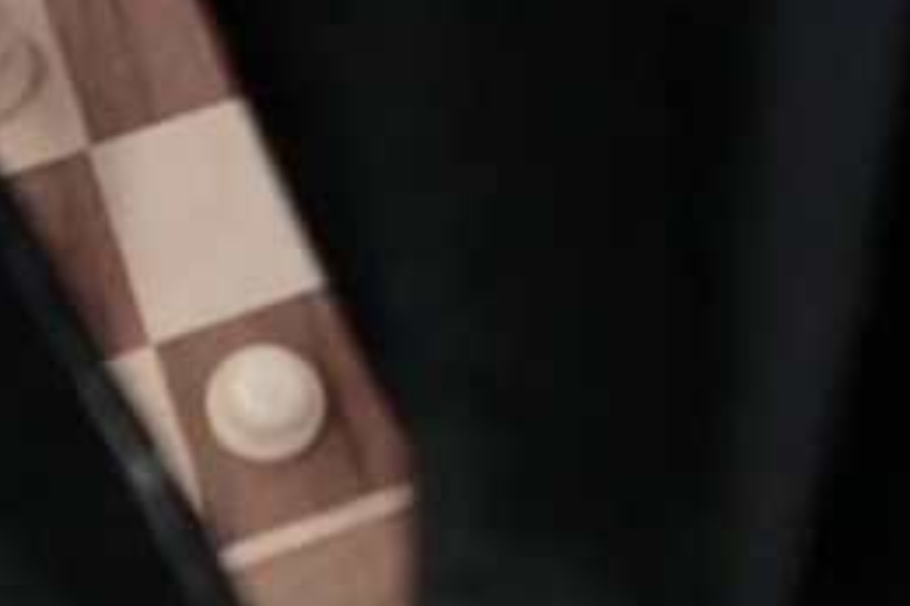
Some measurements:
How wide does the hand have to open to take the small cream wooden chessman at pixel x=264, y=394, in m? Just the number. 0.017
